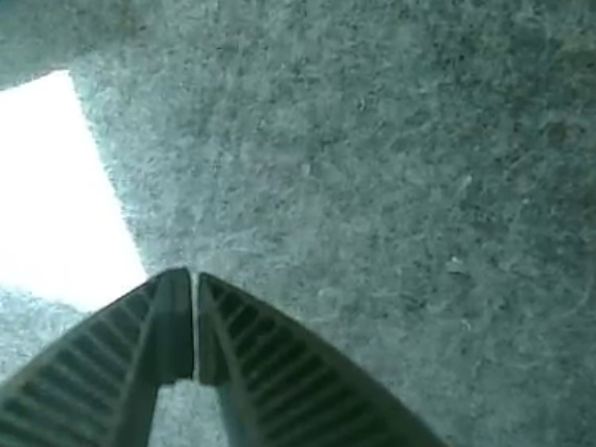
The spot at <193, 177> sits 247 mm from the camera.
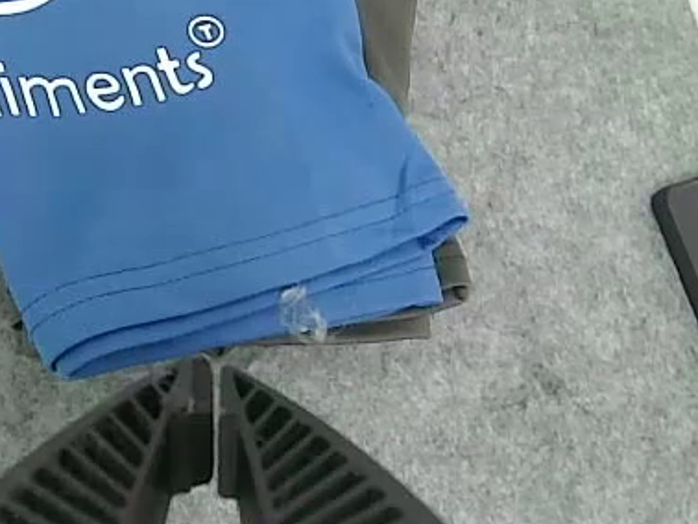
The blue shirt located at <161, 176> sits 255 mm from the camera.
